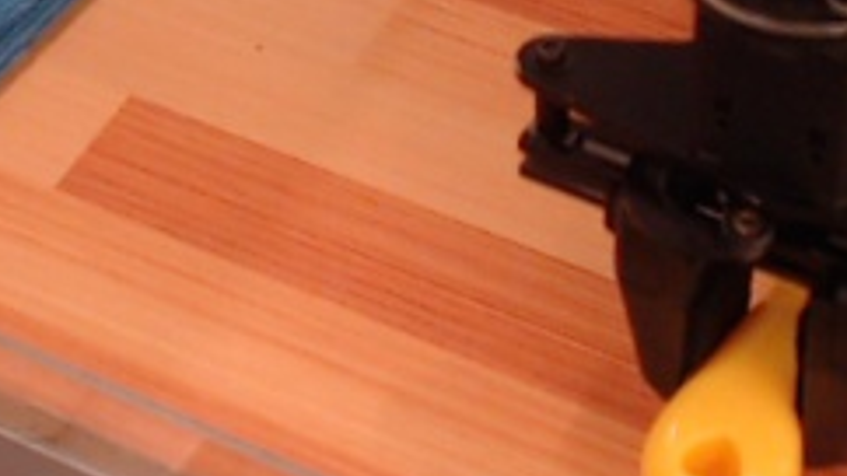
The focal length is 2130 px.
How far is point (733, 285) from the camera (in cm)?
40.0
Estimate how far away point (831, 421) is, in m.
0.372
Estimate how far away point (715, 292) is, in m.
0.391
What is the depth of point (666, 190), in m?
0.367
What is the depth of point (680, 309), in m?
0.376
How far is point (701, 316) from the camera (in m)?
0.389
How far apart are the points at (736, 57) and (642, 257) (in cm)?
5.4
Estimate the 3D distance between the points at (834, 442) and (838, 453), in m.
0.003
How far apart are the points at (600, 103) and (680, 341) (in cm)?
5.0
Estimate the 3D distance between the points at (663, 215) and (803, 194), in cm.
2.9
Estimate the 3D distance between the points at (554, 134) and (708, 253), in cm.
3.5
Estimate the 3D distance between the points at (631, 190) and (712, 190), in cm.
1.5
